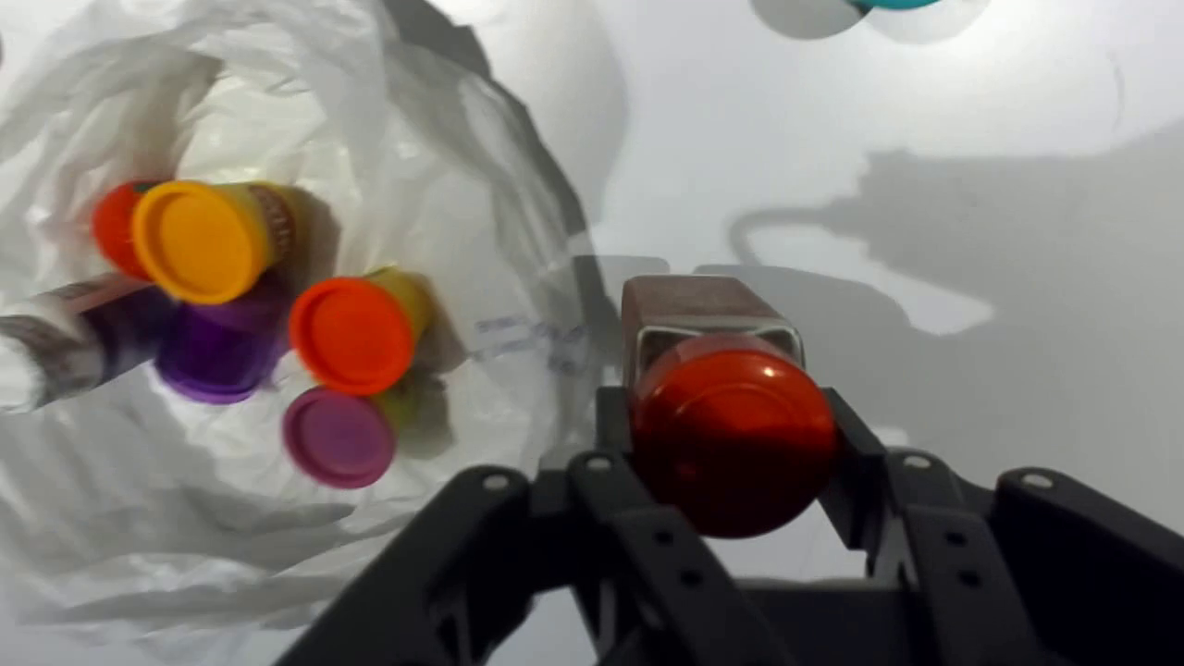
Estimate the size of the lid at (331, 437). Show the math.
Physical size ≈ 5.0 cm
Edge pixels: (283, 426), (393, 453)
Size in the image = sqrt((393 - 283)^2 + (453 - 426)^2) = 113 px
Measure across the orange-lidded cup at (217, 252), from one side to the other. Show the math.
Physical size ≈ 4.9 cm
Edge pixels: (217, 304), (219, 184)
Size in the image = sqrt((219 - 217)^2 + (304 - 184)^2) = 120 px
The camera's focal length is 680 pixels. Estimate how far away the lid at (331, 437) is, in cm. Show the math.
Distance = focal length * physical size / size in the image = 680 * 5.0 / 113 = 30.1 cm
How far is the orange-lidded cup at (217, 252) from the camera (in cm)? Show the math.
Distance = focal length * physical size / size in the image = 680 * 4.9 / 120 = 27.8 cm
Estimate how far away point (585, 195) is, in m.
0.303
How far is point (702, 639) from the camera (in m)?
0.075
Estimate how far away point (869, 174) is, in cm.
28.5
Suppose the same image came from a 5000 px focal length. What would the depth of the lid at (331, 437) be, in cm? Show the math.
Distance = focal length * physical size / size in the image = 5000 * 5.0 / 113 = 221.2 cm
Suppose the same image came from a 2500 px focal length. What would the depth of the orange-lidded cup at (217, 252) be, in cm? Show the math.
Distance = focal length * physical size / size in the image = 2500 * 4.9 / 120 = 102.1 cm
